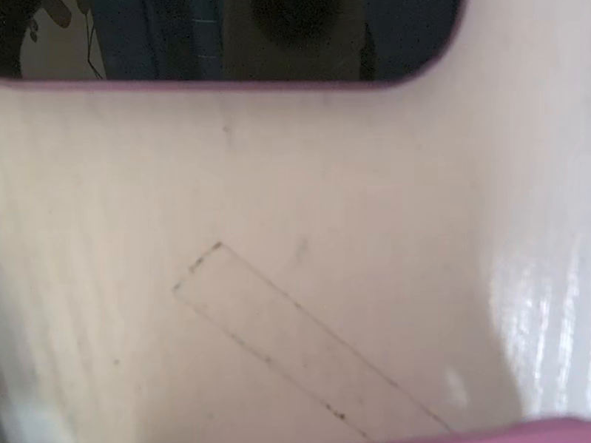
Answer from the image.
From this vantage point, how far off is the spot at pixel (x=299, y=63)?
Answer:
6.9 centimetres
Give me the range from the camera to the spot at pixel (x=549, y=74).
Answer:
7.3 centimetres
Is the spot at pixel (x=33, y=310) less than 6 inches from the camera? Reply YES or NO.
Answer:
YES
